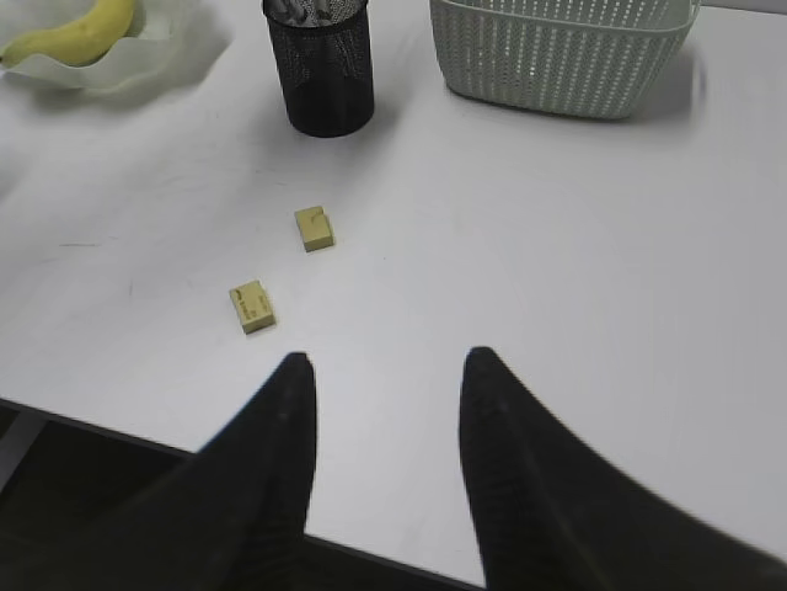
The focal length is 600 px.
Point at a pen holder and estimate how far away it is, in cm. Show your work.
Position in the image: (320, 69)
Endpoints: (278, 70), (371, 64)
Size in pixels = √((371 − 278)² + (70 − 64)²) = 93 px
Real size ≈ 7.3 cm
Distance from the camera = focal length × real size / size in pixels = 600 × 7.3 / 93 = 47.1 cm
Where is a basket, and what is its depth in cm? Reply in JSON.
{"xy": [558, 48], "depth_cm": 45.2}
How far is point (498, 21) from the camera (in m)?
0.45
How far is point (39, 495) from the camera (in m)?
1.05
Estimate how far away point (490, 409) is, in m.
0.10
